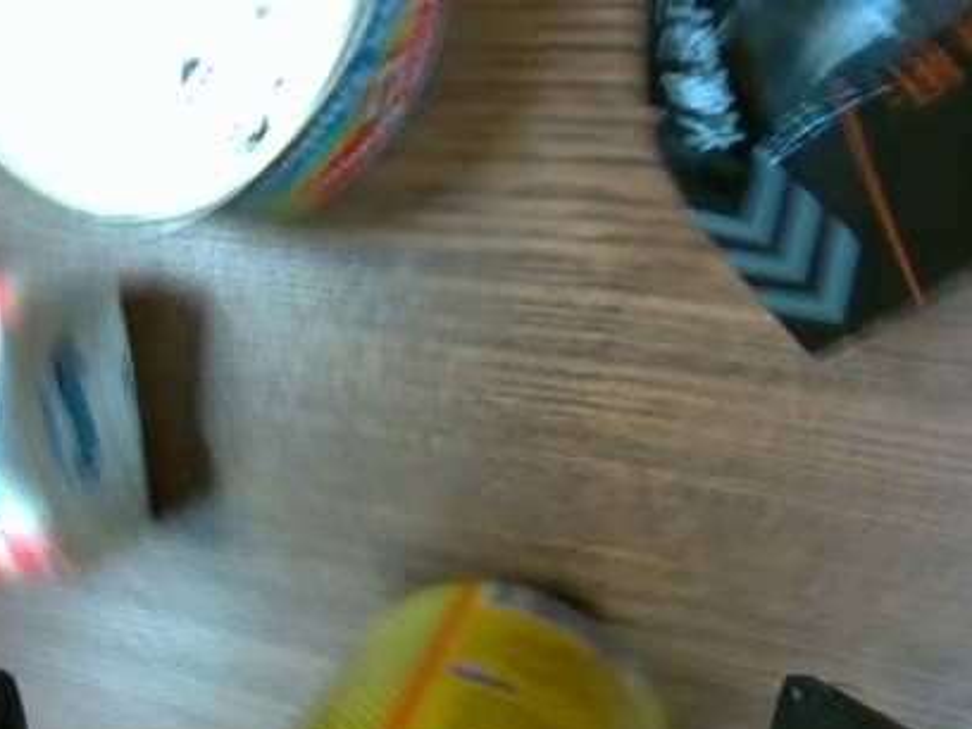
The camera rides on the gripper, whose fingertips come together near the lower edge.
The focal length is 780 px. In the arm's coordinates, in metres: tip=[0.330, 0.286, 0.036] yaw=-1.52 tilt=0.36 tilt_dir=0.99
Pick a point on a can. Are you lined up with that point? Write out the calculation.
Can: at (153, 108)
Going straight down, the gripper lands at: (395, 710)
Gap right in the image ≈ -0.038 m
Gap up in the image ≈ 0.073 m
Image right, in the arm's axes = (cos(yaw), sin(yaw)) = (cos(-1.52), sin(-1.52)) = (0.051, -0.999)
Image up, in the arm's axes = (-sin(yaw), cos(yaw)) = (0.999, 0.051)
Move = gap right · image right + gap up · image up = -0.038 · (0.051, -0.999) + 0.073 · (0.999, 0.051) = (0.071, 0.042) m
Target = tip + move = (0.330, 0.286) + (0.071, 0.042) = (0.401, 0.328) m
Distance to move = √(0.071² + 0.042²) = 0.082 m
Lined up (within 0.02 m)? 0.082 ≥ 0.02, so no
